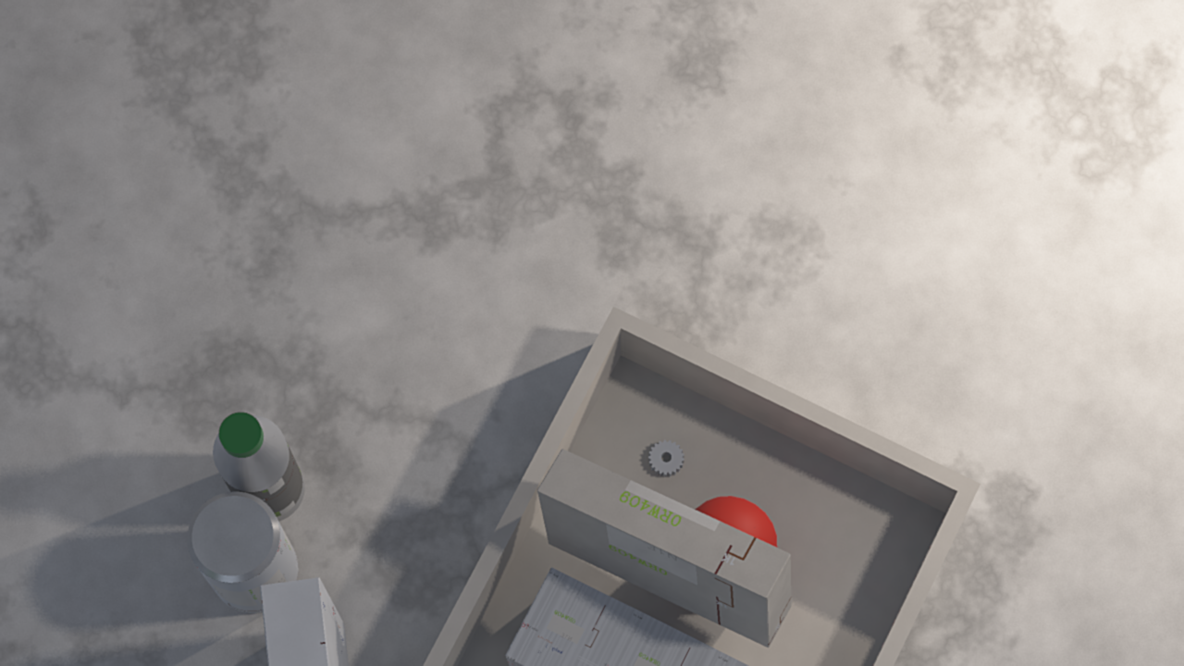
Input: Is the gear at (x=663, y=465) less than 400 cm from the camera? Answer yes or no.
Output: Yes.
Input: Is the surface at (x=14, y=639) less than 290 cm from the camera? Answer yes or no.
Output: Yes.
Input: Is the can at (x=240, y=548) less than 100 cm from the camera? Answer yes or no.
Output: No.
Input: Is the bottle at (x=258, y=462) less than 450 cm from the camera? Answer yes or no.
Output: Yes.
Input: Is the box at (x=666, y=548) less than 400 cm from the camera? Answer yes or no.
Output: Yes.
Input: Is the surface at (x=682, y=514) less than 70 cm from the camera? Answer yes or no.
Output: No.
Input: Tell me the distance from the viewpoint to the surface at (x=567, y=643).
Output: Estimated at 191 cm.
